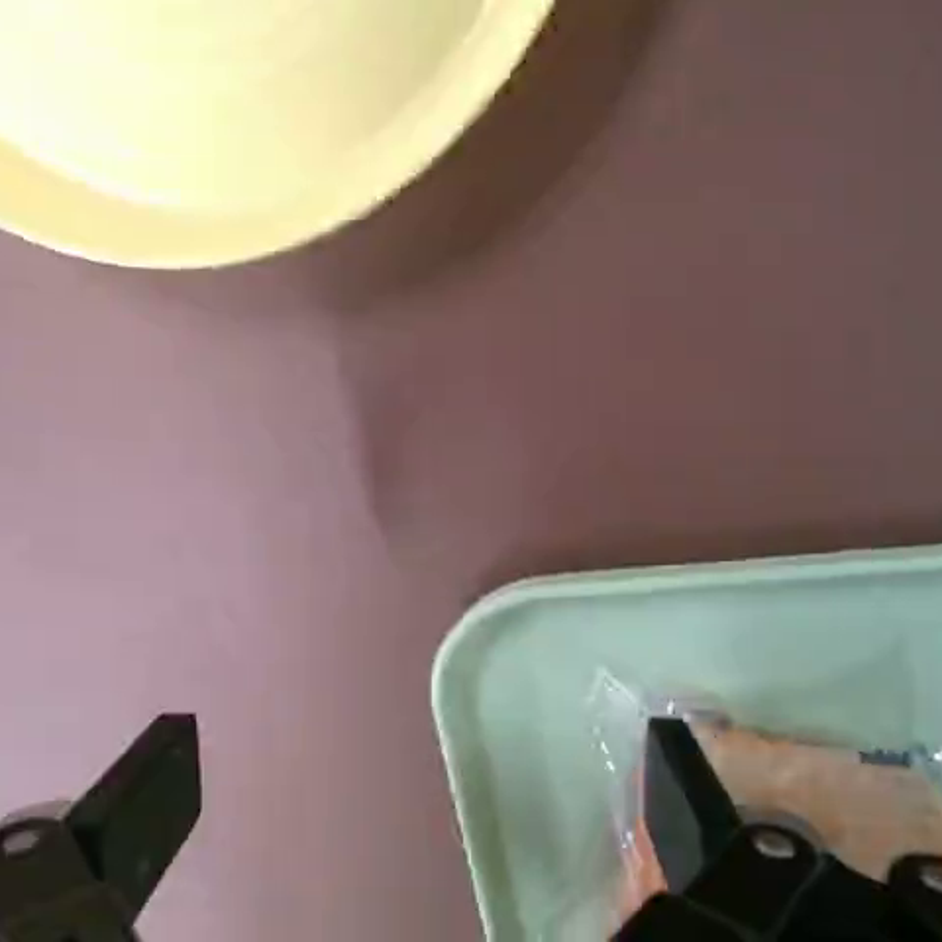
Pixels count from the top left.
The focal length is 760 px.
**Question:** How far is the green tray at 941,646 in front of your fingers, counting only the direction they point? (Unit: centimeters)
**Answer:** 3.0 cm

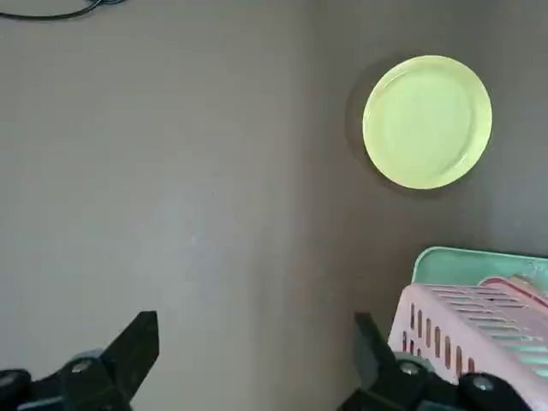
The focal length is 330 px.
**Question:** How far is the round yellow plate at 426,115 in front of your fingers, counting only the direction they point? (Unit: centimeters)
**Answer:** 35.4 cm

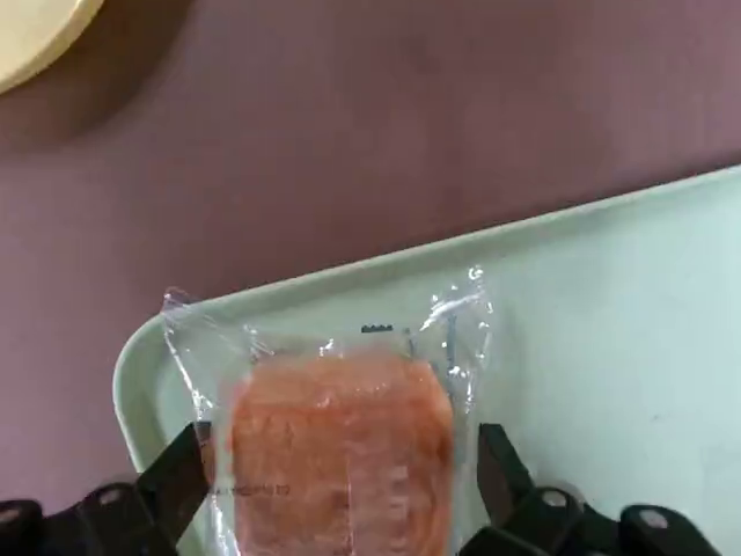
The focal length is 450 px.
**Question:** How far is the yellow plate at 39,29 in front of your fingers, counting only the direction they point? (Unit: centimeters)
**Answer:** 1.4 cm

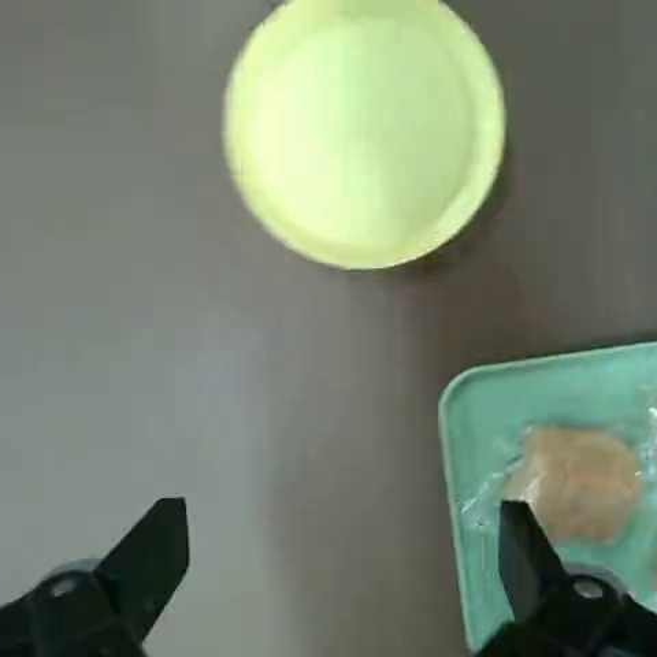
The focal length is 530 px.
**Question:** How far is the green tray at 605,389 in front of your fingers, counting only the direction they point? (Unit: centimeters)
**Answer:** 25.4 cm

